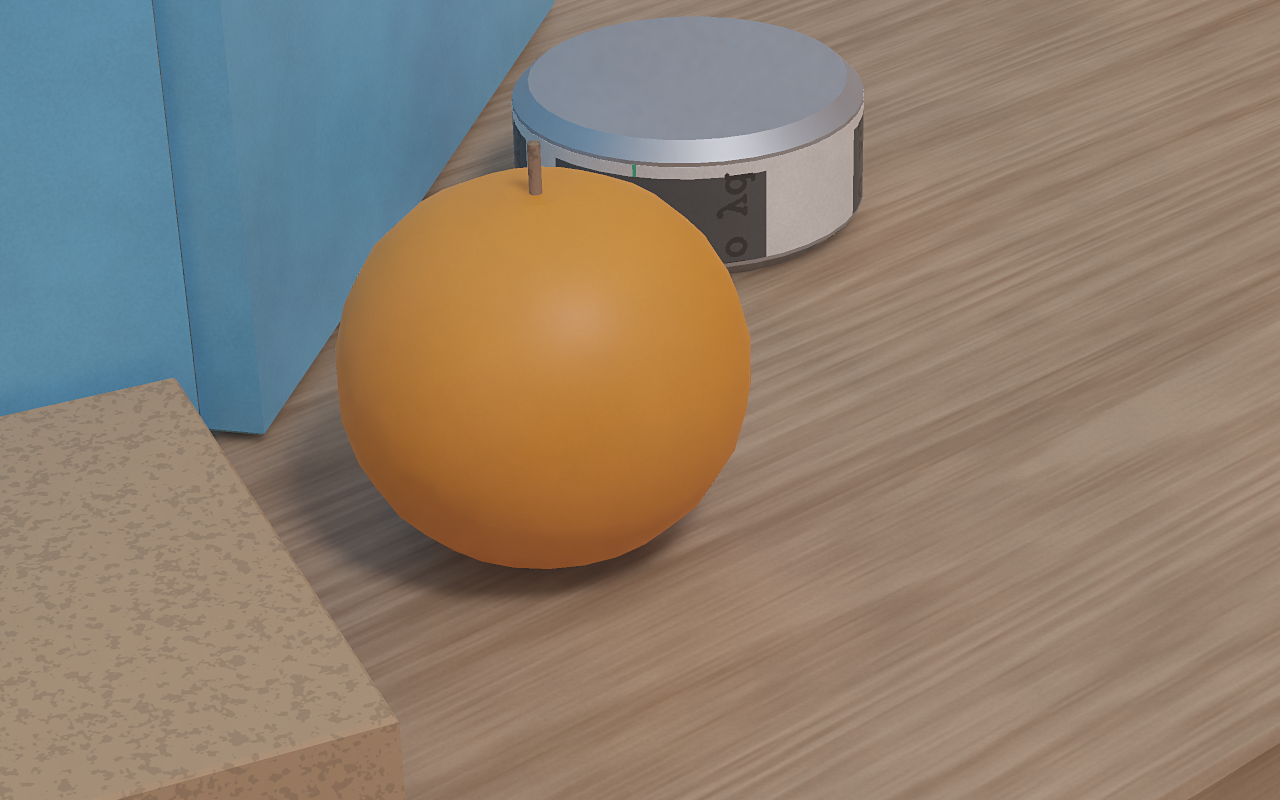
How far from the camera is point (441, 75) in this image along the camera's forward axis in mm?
702

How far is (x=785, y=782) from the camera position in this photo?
0.488 m

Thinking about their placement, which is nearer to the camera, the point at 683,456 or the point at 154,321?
the point at 683,456

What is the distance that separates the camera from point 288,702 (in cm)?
47.6

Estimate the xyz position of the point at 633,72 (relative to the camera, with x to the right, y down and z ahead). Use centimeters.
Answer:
(-0.2, -7.9, 67.9)

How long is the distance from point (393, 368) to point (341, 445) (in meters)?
0.083

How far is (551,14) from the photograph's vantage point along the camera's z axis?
81.0 centimetres

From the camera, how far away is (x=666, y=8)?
81.2 centimetres

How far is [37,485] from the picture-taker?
1.775ft

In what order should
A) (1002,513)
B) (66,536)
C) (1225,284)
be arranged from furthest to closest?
(1225,284) → (1002,513) → (66,536)

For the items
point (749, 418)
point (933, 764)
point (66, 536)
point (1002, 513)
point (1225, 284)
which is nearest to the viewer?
point (933, 764)

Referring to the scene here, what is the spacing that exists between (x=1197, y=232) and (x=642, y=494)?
0.212m

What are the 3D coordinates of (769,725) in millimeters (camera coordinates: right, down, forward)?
(23, 58, 503)

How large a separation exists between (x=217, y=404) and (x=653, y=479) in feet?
0.390

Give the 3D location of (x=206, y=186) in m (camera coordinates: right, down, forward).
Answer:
(-0.088, -0.043, 0.568)

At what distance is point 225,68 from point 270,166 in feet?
0.113

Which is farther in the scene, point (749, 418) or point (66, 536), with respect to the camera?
point (749, 418)

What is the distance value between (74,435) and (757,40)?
0.719 feet

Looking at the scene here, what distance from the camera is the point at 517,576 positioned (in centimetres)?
54.8

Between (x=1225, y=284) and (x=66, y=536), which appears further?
(x=1225, y=284)

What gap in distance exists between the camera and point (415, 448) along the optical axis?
516mm

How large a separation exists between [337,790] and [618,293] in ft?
0.343

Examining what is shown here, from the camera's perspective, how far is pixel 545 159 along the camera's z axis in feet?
2.164
